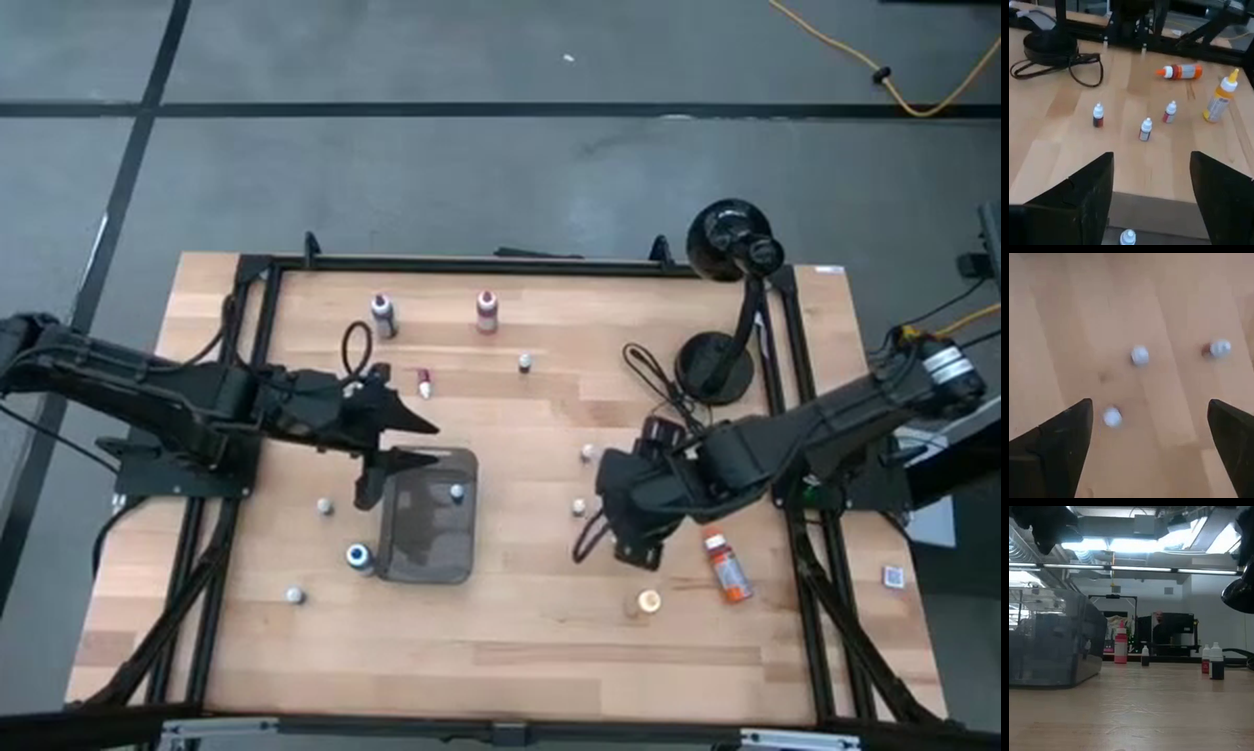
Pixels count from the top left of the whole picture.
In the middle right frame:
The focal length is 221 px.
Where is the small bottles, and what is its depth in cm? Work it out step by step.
Pixel: (1139, 355)
Endpoints: (1139, 346), (1139, 366)
Span in pixels = 366 - 346 = 20 px
True span ≈ 2.1 cm
Distance from the camera = focal length × true span / span in pixels = 221 × 2.1 / 20 = 23.2 cm
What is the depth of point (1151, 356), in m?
0.267
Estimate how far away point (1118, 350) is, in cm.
26.5
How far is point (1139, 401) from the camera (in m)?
0.267
